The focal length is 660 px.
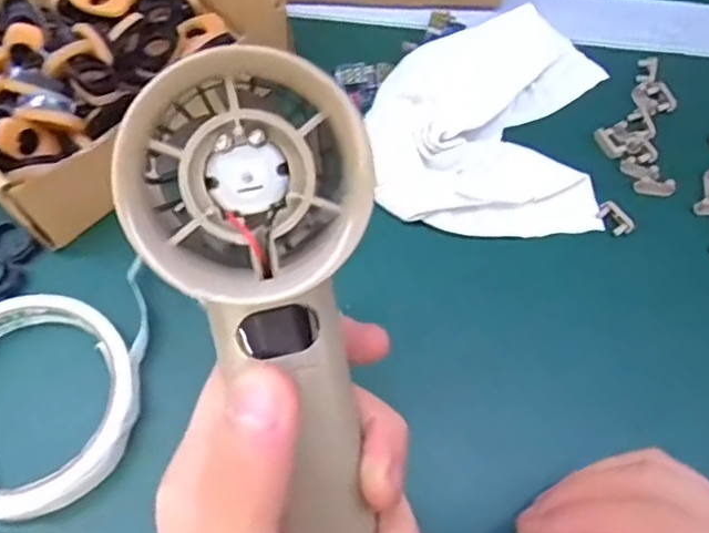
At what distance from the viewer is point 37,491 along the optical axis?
0.27m

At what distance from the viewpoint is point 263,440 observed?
0.16m

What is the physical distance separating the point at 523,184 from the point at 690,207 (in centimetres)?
8.6

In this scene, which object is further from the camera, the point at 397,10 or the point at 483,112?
the point at 397,10

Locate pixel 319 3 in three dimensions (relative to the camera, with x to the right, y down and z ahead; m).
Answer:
(-0.021, -0.159, 0.393)

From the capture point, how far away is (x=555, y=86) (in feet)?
1.19

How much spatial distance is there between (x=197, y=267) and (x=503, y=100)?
250mm

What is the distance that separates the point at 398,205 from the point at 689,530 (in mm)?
188

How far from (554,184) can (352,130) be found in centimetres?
20.7

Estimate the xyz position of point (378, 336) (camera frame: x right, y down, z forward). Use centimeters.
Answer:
(0.7, 2.0, 19.3)

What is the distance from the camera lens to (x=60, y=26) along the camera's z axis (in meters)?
0.37

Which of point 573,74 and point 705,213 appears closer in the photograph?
point 705,213

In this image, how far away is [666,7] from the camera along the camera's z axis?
0.37m

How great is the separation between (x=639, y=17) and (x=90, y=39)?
0.31 meters

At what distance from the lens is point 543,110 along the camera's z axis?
0.36 metres

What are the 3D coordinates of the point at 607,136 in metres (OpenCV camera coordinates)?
(0.135, -0.069, 0.345)

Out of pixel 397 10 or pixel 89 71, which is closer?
pixel 89 71

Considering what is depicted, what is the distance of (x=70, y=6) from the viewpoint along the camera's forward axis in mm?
376

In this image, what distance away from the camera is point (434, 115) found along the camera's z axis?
13.11 inches

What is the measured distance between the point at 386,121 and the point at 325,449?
0.20 m

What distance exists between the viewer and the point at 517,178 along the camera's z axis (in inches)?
13.18
